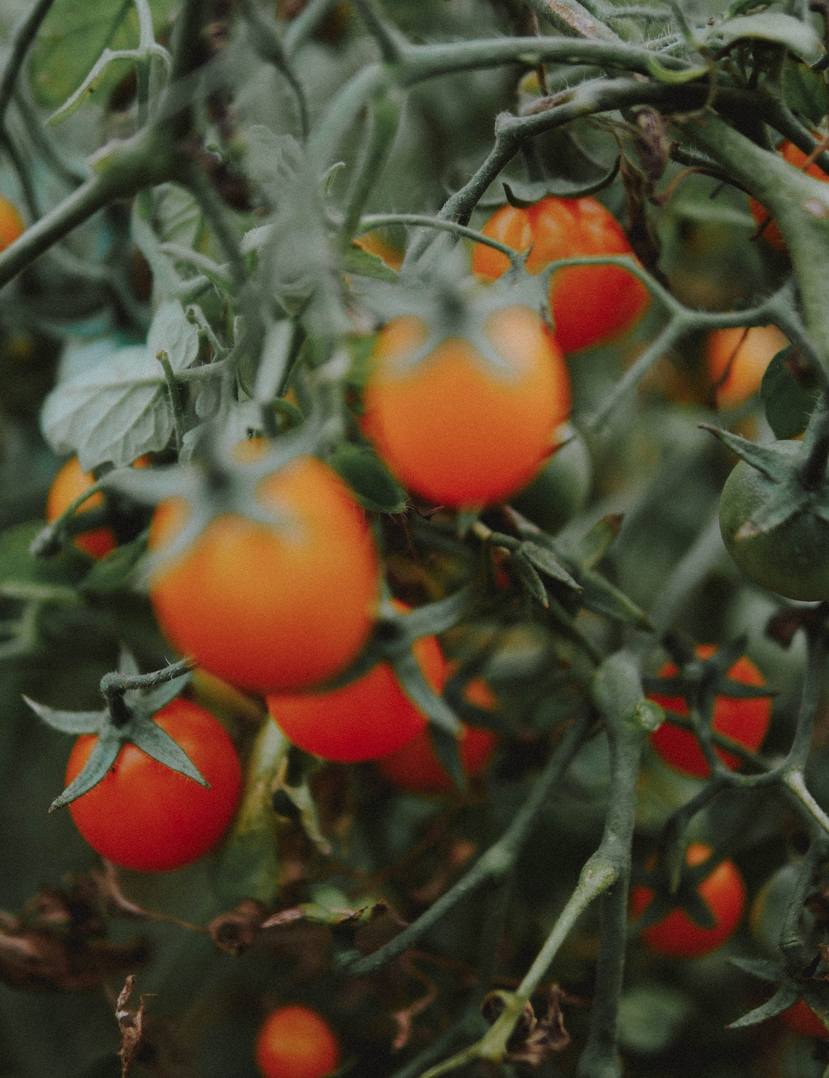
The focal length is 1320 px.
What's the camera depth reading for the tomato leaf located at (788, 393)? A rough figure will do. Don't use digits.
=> Twenty-four centimetres.
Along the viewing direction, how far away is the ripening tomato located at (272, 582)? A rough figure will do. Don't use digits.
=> Seventeen centimetres.
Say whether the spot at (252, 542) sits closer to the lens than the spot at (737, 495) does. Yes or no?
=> Yes.
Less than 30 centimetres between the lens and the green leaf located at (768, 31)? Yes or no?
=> Yes.
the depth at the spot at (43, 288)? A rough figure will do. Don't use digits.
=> Thirty-five centimetres.
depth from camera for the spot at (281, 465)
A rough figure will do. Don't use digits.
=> Seventeen centimetres.
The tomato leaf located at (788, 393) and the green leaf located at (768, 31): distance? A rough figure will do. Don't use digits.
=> Six centimetres.
